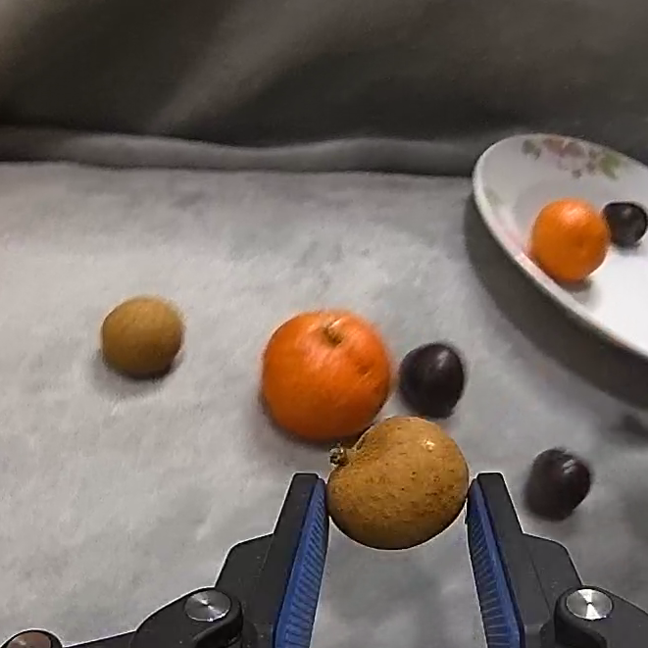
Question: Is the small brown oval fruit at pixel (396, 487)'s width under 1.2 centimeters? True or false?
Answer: false

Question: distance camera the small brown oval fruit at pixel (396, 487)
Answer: 11.0 centimeters

